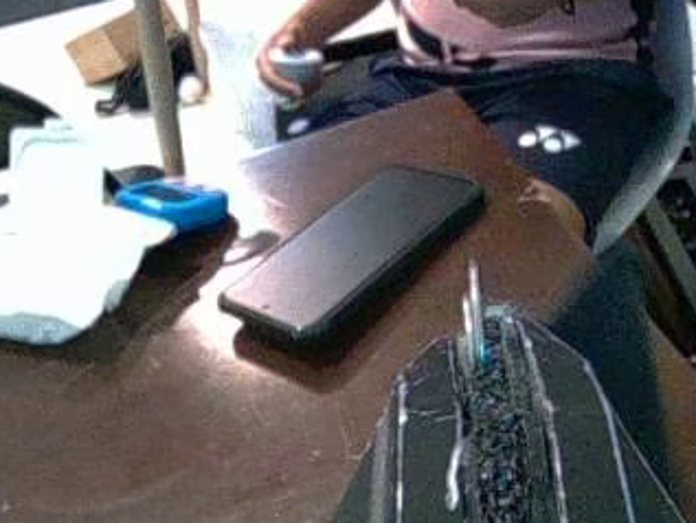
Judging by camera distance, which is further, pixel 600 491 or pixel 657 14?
pixel 657 14

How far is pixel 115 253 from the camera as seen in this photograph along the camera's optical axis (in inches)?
19.38

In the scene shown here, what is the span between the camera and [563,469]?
0.07 m

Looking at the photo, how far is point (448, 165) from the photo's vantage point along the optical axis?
532 mm

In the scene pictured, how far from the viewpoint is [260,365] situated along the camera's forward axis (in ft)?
1.41

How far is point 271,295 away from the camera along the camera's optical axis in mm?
447

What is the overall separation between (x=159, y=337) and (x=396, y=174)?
0.544ft

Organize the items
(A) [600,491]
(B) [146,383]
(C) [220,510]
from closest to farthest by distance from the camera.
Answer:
1. (A) [600,491]
2. (C) [220,510]
3. (B) [146,383]

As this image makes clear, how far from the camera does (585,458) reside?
0.251ft

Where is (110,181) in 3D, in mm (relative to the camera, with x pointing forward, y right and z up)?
(547, -146, 50)

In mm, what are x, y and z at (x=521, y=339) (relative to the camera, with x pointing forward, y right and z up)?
(93, 18, -8)

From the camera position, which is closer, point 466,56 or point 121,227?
point 121,227

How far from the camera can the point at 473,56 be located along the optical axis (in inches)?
35.84

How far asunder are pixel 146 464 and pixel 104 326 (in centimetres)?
11.5

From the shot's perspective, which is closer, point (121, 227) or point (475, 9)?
point (121, 227)

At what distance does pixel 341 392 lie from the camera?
1.323 feet

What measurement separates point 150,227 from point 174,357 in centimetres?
9.1

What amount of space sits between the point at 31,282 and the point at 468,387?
17.25 inches

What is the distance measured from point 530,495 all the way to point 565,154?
78.6 centimetres

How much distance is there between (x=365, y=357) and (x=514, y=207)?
0.430ft

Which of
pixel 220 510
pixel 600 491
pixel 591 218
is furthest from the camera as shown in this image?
pixel 591 218

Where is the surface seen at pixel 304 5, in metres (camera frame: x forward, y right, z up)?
(1.025, -0.051, 0.299)

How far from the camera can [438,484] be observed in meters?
0.08
